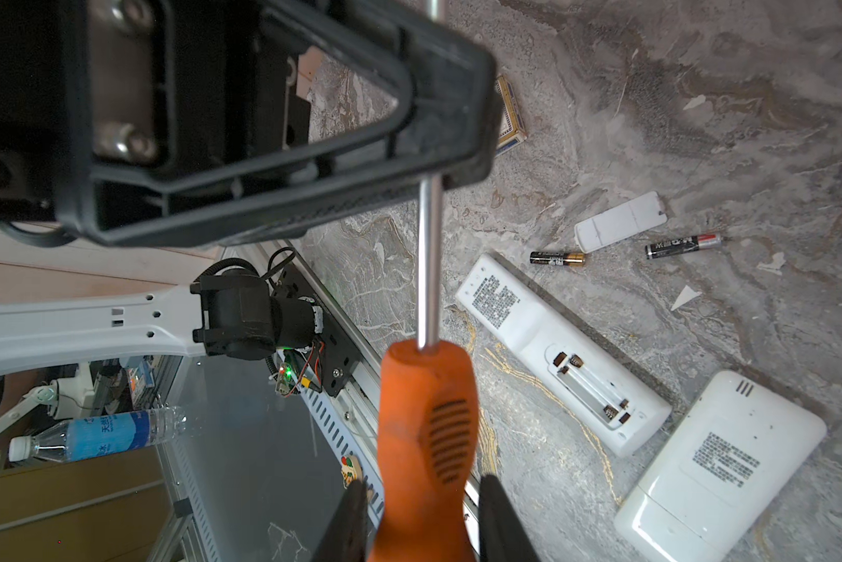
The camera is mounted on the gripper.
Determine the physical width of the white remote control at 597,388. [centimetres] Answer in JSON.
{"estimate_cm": 4.7}
